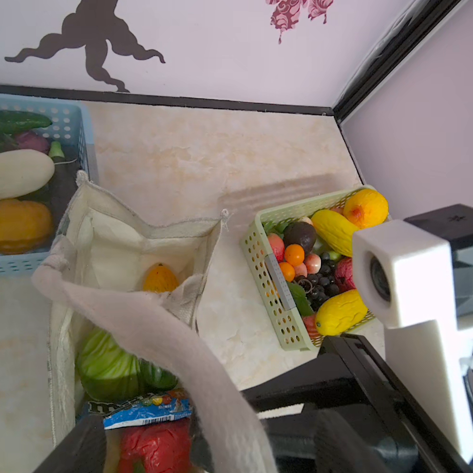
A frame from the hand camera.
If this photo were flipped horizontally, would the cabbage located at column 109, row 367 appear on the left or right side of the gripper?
Right.
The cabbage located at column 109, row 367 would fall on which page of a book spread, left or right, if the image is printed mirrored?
Right.
